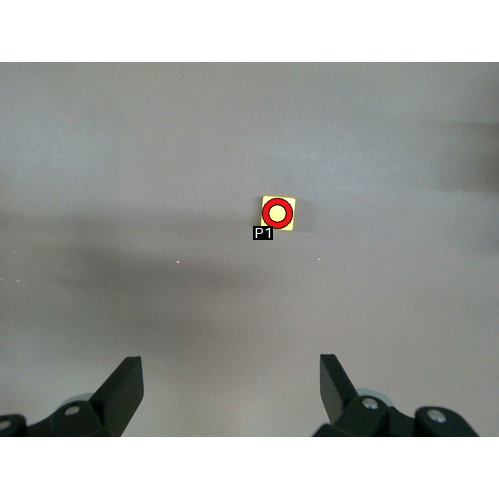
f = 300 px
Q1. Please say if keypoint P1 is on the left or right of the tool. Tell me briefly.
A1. Right for keypoint P1.

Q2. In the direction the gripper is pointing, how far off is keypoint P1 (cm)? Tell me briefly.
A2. Keypoint P1: 31.1 cm.

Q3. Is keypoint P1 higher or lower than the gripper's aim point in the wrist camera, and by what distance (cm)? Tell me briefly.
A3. Just 8.2 cm up.

